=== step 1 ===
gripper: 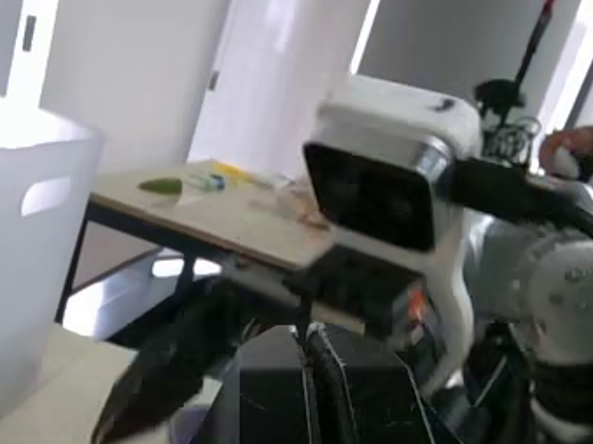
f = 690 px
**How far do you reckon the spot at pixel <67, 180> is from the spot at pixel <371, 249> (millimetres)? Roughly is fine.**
approximately 330 mm

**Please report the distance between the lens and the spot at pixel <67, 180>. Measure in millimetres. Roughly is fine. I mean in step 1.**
approximately 492 mm

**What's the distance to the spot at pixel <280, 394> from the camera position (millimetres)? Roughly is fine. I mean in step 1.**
approximately 71 mm

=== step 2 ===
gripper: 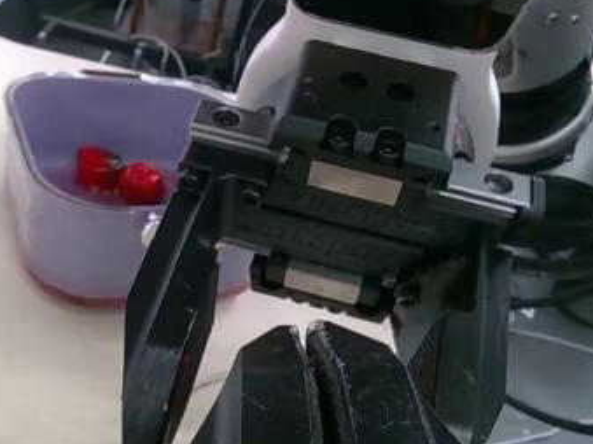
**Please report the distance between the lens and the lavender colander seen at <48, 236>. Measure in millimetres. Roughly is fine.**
approximately 336 mm

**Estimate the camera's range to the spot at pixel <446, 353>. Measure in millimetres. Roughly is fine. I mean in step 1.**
approximately 232 mm

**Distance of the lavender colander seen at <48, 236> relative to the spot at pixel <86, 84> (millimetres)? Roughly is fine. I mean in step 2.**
approximately 138 mm

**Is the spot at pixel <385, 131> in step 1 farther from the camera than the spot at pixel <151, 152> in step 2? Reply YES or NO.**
NO

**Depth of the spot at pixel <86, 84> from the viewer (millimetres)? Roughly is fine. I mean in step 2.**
approximately 437 mm

